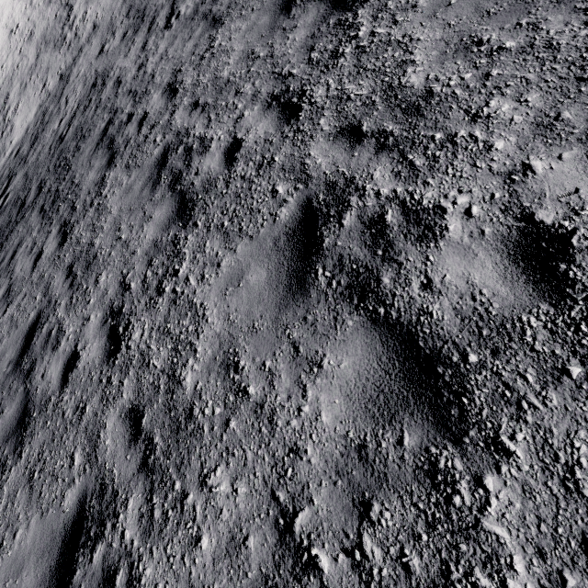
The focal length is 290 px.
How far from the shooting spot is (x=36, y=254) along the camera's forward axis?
23.4 ft

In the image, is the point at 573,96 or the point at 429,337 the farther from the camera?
the point at 573,96

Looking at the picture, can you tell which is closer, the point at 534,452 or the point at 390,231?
the point at 534,452

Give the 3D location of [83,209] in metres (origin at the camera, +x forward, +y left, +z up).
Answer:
(6.72, 4.82, 1.92)

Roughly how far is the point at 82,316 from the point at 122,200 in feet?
7.97

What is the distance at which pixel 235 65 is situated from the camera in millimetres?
5652

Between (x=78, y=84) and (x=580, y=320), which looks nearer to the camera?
(x=580, y=320)

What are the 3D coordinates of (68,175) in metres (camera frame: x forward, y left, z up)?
(8.27, 6.34, 3.34)

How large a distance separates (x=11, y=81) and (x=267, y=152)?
21.3 metres

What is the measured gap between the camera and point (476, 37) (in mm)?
3059

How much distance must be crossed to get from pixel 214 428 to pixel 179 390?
675 millimetres

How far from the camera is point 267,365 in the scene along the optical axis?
9.07ft

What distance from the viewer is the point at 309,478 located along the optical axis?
2211 millimetres

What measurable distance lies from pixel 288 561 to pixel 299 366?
4.45ft

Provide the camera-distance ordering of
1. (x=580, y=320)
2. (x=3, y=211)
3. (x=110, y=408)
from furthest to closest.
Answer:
(x=3, y=211), (x=110, y=408), (x=580, y=320)

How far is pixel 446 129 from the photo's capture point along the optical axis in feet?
9.19

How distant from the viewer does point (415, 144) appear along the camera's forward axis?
2906mm

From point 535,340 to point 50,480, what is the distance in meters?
5.29

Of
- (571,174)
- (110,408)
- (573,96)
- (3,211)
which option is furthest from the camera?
(3,211)

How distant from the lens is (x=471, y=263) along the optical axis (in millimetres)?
2234

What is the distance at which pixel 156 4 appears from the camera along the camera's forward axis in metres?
10.4

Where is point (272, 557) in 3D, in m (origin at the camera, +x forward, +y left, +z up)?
(2.13, 0.16, -1.90)

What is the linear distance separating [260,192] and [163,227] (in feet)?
6.20
